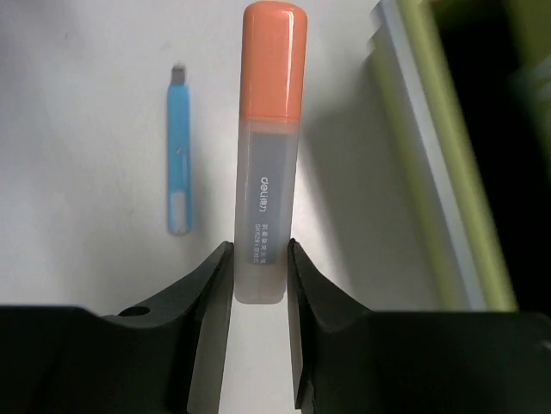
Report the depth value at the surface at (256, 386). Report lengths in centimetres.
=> Approx. 28.8 cm
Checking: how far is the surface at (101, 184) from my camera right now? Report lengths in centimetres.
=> Approx. 27.0 cm
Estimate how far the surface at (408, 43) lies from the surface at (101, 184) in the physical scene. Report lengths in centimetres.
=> Approx. 24.0 cm
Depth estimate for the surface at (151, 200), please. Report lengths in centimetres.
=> Approx. 27.6 cm
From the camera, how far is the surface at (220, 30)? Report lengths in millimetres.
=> Approx. 285 mm
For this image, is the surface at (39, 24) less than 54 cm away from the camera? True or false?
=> True
